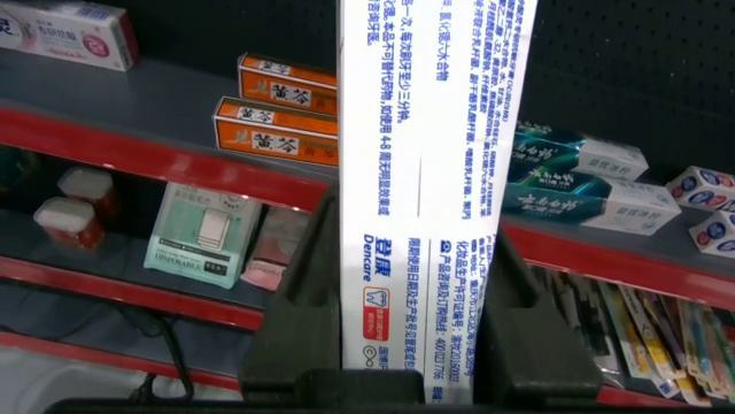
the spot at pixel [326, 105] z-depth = 47 cm
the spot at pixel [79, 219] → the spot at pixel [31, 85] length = 35 cm
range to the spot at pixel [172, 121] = 43 cm
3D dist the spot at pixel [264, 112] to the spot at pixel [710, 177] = 58 cm
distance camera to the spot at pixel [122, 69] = 48 cm
